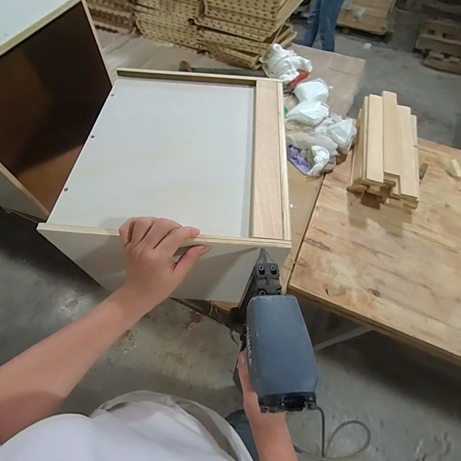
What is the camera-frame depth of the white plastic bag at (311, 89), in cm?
95.5
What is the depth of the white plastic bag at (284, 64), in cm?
103.5
